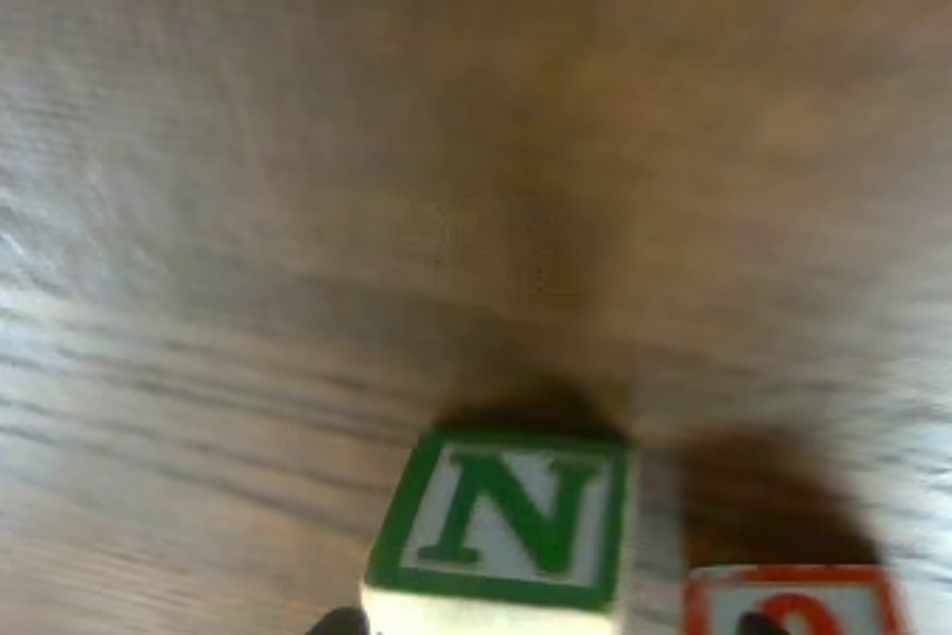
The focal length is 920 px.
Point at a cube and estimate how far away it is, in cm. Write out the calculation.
Location: (501, 554)
Edge pixels: (362, 587), (621, 608)
Size in pixels = √((621 - 362)² + (608 - 587)²) = 260 px
True size ≈ 2.8 cm
Distance = focal length × true size / size in pixels = 920 × 2.8 / 260 = 9.9 cm
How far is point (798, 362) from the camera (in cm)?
10.9
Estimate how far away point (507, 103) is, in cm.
9.7
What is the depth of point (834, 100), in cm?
9.2
